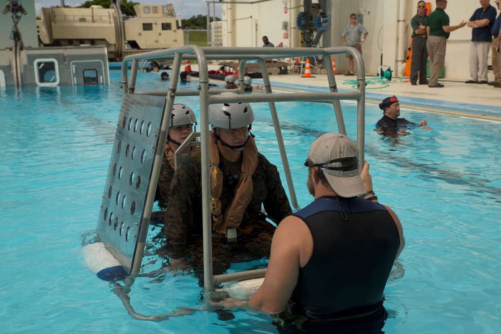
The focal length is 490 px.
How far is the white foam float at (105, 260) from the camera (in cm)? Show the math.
Opposite edges: (87, 244), (117, 280)
True size ≈ 33.2 cm
Apparent size = √((117 − 87)² + (280 − 244)²) = 47 px
Depth = focal length × true size / apparent size = 490 × 33.2 / 47 = 346.1 cm
